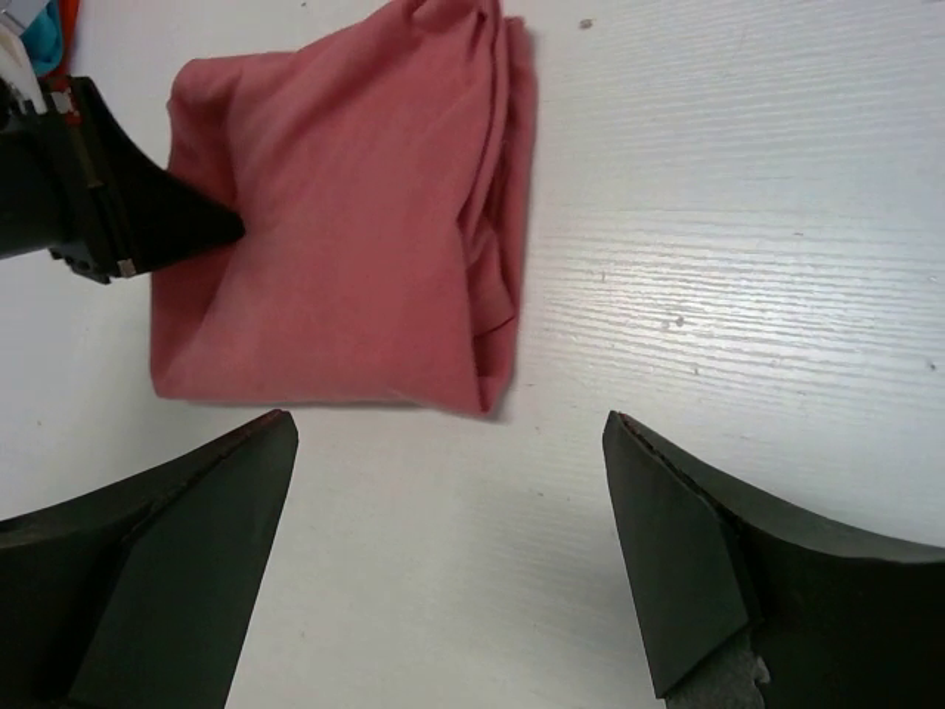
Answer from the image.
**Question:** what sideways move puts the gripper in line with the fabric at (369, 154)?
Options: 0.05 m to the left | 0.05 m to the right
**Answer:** 0.05 m to the left

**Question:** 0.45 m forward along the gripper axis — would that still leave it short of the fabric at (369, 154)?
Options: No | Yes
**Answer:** No

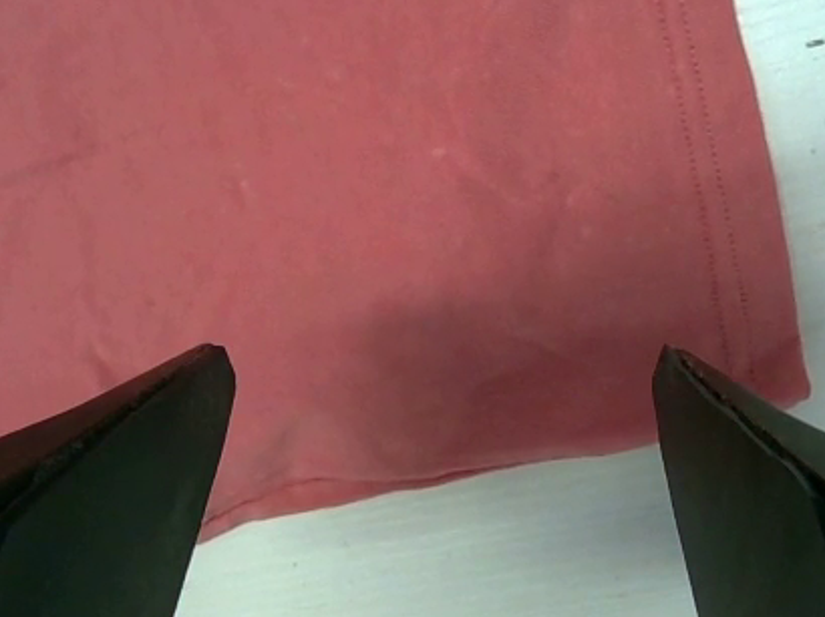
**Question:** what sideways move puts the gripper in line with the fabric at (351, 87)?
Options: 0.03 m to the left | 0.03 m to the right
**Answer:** 0.03 m to the left

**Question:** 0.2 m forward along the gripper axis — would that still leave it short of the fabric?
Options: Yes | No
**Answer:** No

